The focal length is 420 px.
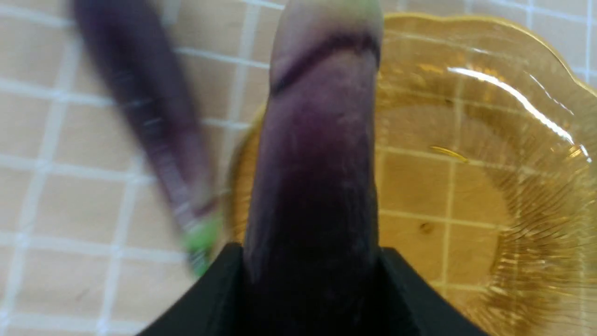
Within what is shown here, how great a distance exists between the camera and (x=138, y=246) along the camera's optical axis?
0.744 ft

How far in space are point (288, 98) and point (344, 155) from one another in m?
0.02

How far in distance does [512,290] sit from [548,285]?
22 mm

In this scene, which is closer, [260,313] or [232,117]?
[260,313]

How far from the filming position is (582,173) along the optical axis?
0.26 metres

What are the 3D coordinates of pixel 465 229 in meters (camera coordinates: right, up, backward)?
(0.103, -0.035, -0.262)

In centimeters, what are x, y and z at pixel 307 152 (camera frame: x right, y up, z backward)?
(0.2, 0.5, -9.6)

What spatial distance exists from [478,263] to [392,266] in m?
0.18

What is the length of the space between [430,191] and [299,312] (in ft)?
0.63

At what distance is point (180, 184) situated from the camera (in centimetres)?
23.2

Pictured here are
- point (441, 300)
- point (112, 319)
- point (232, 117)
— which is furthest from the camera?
point (232, 117)

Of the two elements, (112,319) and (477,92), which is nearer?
(112,319)

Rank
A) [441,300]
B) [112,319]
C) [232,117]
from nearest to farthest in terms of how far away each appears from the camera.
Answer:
[441,300], [112,319], [232,117]

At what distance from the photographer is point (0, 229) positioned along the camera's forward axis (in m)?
0.21

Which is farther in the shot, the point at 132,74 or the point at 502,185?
the point at 502,185

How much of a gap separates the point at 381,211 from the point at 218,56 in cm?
13.5

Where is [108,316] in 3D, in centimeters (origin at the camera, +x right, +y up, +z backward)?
(-9.9, -7.4, -21.9)

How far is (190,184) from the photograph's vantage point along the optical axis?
234 millimetres

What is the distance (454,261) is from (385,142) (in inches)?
3.30

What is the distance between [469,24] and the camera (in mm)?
250

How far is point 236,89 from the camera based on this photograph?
24.9cm

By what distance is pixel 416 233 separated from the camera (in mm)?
256

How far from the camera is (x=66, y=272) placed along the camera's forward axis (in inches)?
8.58
